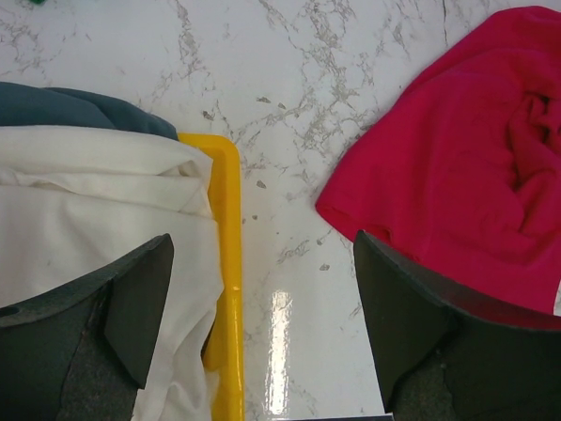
Looking through the camera, the yellow tray seen at x=224, y=357 is about twenty-eight centimetres away.
The lateral move that lines the hand up with the yellow tray seen at x=224, y=357 is three centimetres left.
